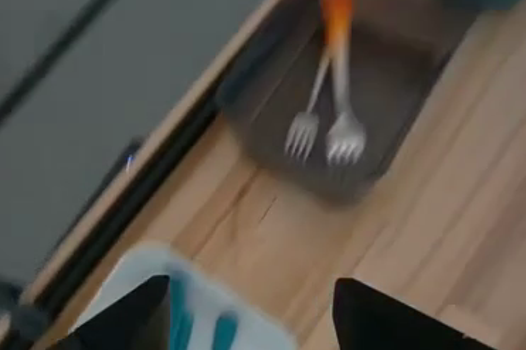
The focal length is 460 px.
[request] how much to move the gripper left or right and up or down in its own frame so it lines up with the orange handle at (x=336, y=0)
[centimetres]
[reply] The in-plane displacement from the gripper axis to the orange handle at (x=336, y=0) amounts to 9.2 cm to the right and 10.3 cm up.
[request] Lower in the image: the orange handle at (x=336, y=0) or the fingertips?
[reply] In the image, the fingertips appear lower than the orange handle at (x=336, y=0).
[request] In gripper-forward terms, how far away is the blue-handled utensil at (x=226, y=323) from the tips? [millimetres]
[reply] Estimated 224 mm.
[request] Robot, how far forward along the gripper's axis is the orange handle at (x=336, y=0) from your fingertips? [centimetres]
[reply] 34.5 cm or so.
